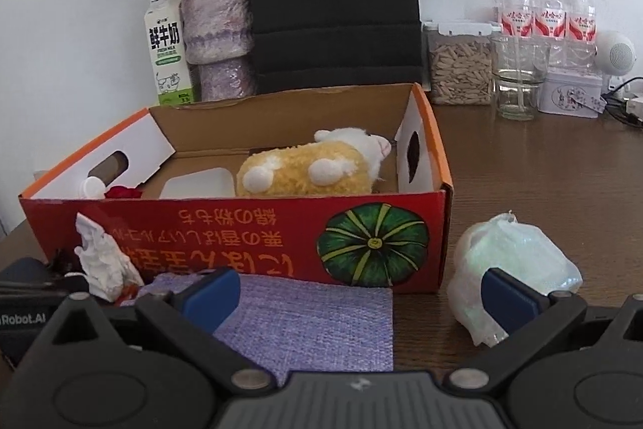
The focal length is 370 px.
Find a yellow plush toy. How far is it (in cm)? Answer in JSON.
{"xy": [342, 160], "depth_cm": 25.5}
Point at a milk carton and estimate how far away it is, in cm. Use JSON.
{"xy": [174, 81], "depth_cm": 60.1}
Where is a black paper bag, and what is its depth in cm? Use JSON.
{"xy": [334, 2], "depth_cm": 50.2}
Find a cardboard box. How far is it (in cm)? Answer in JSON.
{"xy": [310, 239], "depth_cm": 19.5}
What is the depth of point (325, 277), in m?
0.209
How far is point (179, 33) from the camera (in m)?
0.565
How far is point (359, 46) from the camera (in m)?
0.524
